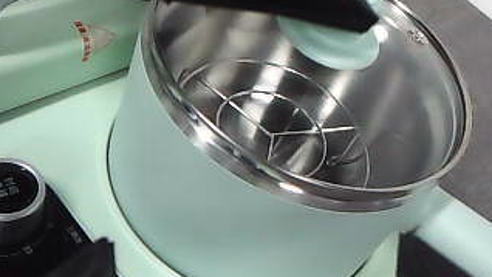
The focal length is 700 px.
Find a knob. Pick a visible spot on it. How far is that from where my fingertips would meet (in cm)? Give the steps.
Where the fingertips would meet: pixel (260, 259), depth ~ 12.3 cm
Knob: pixel (3, 195), depth ~ 29.5 cm
Ahead = object depth - fingertip depth = 29.5 - 12.3 = 17.2 cm
Right of the fingertips ~ -10.7 cm
Down from the fingertips ~ 1.4 cm
Straight-line distance = sqrt(ahead**2 + right**2 + down**2) = sqrt(17.2**2 + (-10.7)**2 + 1.4**2) = 20.3 cm
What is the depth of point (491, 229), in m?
0.316
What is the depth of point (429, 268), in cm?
10.6
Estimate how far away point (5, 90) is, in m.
0.334
